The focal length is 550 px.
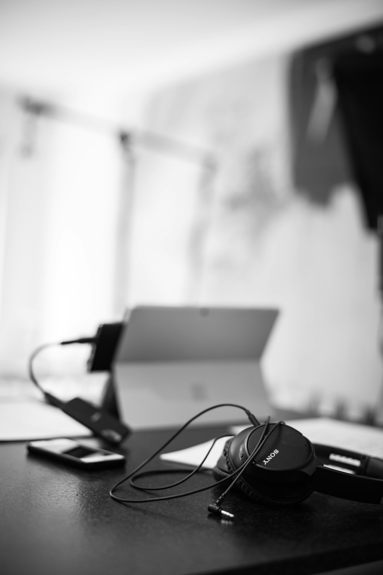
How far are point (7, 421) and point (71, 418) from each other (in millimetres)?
193

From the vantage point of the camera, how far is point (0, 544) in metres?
0.56

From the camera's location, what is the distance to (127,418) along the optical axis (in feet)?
4.03

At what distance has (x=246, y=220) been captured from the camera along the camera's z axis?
385cm

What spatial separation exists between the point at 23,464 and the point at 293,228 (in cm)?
291

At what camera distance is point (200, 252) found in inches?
166

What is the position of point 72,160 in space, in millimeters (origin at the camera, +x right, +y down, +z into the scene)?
(-999, -1067, 4656)

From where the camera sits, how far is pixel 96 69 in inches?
173

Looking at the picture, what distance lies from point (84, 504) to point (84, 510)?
25 mm

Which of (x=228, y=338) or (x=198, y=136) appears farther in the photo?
(x=198, y=136)

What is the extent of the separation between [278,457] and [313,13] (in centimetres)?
337

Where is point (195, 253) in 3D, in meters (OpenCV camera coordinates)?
(0.03, -0.26, 4.27)

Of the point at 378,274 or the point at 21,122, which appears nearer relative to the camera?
the point at 378,274

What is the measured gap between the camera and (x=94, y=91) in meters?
4.96

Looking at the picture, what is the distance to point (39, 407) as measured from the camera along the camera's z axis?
4.72ft

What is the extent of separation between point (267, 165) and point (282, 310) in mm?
997

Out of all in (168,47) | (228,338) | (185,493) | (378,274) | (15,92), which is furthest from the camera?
(15,92)

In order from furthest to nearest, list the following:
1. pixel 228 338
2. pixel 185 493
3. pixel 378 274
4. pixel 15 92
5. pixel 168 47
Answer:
pixel 15 92, pixel 168 47, pixel 378 274, pixel 228 338, pixel 185 493

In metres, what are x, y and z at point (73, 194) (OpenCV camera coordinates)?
(-0.96, -0.75, 4.47)

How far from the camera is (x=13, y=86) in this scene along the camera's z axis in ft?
15.5

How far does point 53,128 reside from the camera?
4.74 m

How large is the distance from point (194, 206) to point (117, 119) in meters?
1.35
